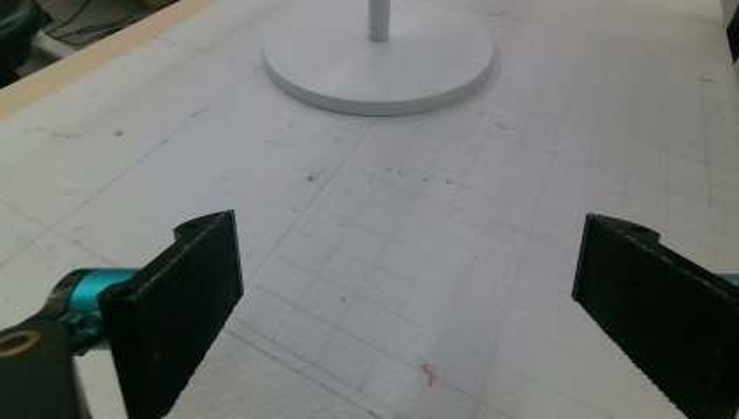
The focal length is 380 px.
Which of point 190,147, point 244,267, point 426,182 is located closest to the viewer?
point 244,267

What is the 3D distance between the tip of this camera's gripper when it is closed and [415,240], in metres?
0.108

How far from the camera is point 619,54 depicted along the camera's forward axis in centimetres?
35.5

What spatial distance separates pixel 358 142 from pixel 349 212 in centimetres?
6.5

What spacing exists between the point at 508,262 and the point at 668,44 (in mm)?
329

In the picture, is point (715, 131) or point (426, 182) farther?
point (715, 131)

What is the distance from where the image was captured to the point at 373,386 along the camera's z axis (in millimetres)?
169

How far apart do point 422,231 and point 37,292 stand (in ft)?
0.692

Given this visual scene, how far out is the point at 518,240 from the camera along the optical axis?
8.65 inches

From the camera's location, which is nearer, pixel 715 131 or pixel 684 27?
pixel 715 131

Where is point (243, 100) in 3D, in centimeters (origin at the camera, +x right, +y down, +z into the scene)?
(-10.3, -8.9, 30.8)

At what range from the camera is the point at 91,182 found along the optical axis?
24.9cm

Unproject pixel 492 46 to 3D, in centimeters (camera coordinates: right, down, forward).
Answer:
(11.0, -14.7, 34.0)

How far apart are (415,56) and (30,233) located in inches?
11.89

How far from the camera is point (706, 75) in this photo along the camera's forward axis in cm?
33.2

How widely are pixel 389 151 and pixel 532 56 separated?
189 mm

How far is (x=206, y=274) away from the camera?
82 mm

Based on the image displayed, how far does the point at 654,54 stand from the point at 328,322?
0.391 metres

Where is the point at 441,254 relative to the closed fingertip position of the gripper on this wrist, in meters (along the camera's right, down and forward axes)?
(0.031, 0.017, 0.100)

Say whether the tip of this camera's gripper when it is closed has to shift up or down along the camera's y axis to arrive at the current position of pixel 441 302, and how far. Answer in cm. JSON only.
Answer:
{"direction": "down", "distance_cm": 4.0}

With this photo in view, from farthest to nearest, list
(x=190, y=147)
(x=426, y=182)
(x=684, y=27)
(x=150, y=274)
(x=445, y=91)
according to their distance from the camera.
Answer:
(x=684, y=27)
(x=445, y=91)
(x=190, y=147)
(x=426, y=182)
(x=150, y=274)

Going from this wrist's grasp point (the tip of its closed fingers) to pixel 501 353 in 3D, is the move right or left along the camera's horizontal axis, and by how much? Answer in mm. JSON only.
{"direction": "right", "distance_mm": 53}

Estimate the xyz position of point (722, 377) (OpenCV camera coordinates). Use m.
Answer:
(0.058, 0.028, 0.062)

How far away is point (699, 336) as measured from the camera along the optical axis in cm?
6.2

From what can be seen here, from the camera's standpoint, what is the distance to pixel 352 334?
185 millimetres

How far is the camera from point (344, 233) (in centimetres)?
22.3
